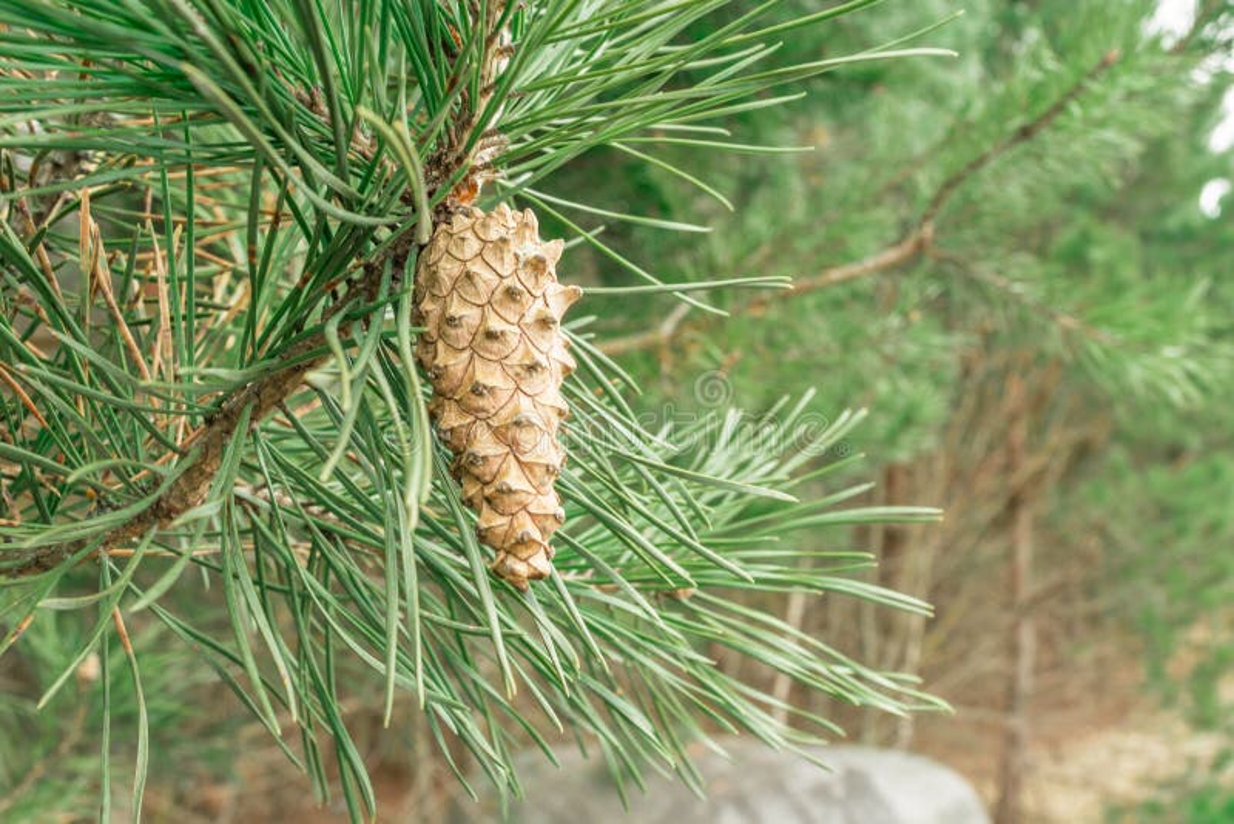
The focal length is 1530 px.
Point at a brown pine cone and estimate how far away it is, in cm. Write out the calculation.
Pixel: (498, 377)
Edges: (480, 210), (523, 587)
Apparent span = sqrt((523 - 480)^2 + (587 - 210)^2) = 379 px
Physical span ≈ 5.8 cm
Depth = focal length * physical span / apparent span = 1530 * 5.8 / 379 = 23.4 cm
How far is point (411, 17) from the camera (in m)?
0.23
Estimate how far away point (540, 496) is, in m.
0.23
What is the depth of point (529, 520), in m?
0.23
